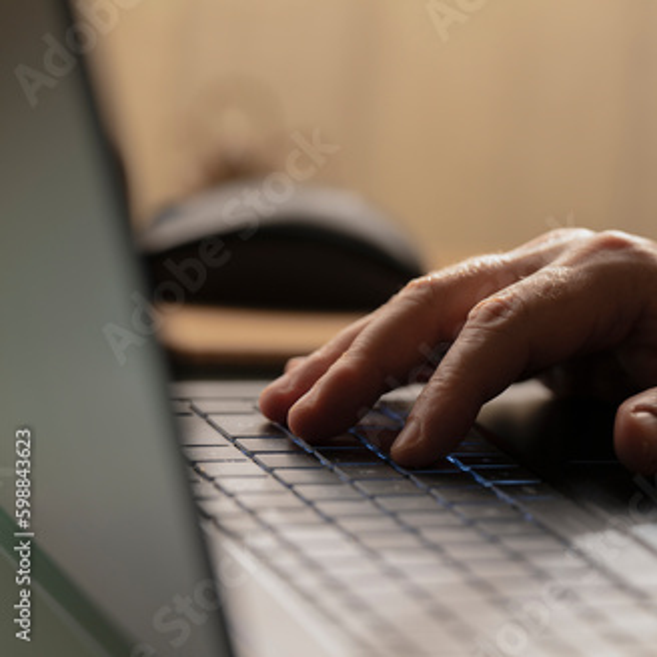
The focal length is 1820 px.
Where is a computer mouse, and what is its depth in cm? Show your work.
Position in the image: (277, 249)
Edge pixels: (139, 243), (419, 255)
Apparent span = sqrt((419 - 139)^2 + (255 - 243)^2) = 280 px
Physical span: about 10.6 cm
Depth = focal length * physical span / apparent span = 1820 * 10.6 / 280 = 68.9 cm
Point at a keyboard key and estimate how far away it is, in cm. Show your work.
Position in the image: (247, 425)
Edge pixels: (211, 421), (283, 431)
Apparent span = sqrt((283 - 211)^2 + (431 - 421)^2) = 73 px
Physical span: about 1.7 cm
Depth = focal length * physical span / apparent span = 1820 * 1.7 / 73 = 42.4 cm
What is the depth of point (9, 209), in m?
0.338
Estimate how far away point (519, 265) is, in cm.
47.6
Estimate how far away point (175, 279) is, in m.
0.669
